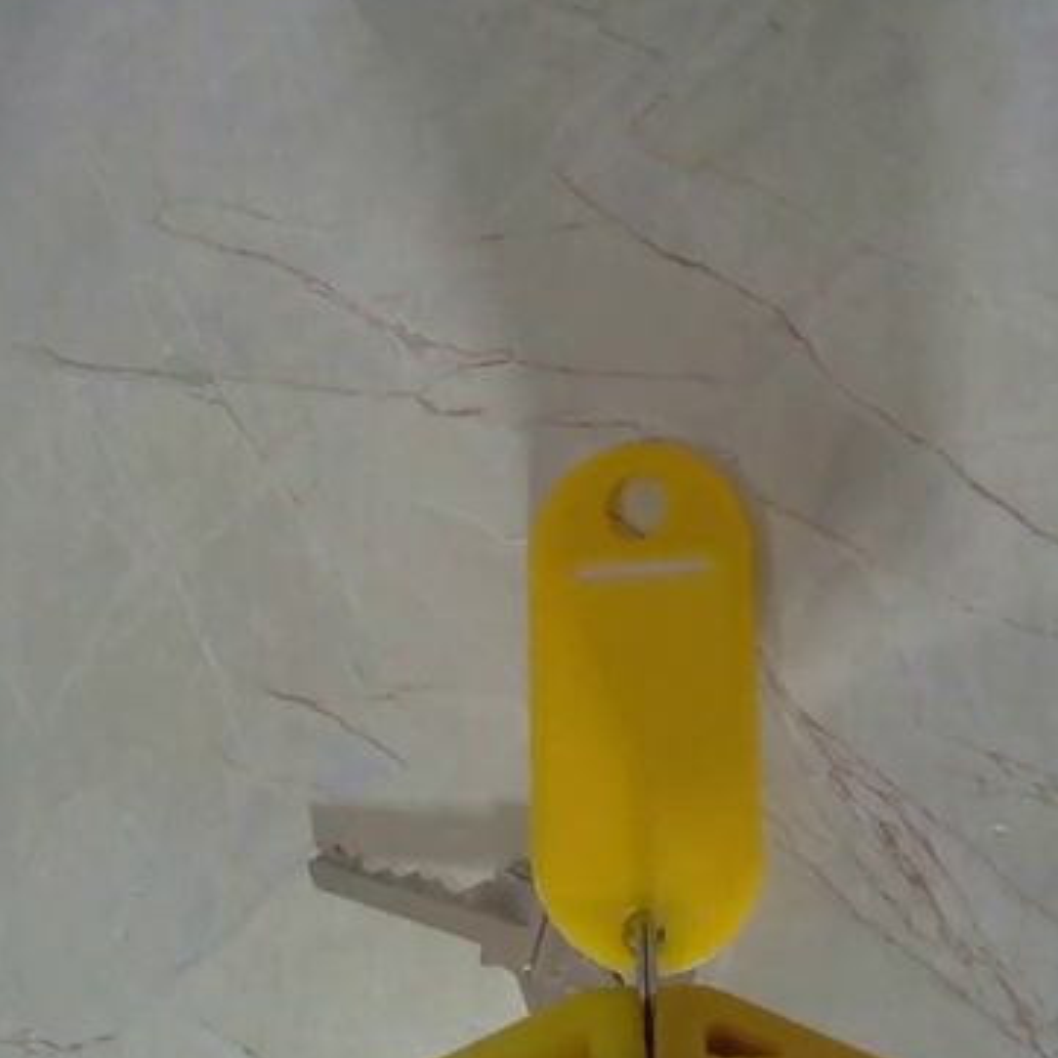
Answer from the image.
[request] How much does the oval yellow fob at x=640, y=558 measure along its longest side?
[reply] Around 4.2 cm long.
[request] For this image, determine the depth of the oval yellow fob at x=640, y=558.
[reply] Roughly 10.5 cm.
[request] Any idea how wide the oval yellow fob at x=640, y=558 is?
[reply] About 2.1 cm, judging by the image.
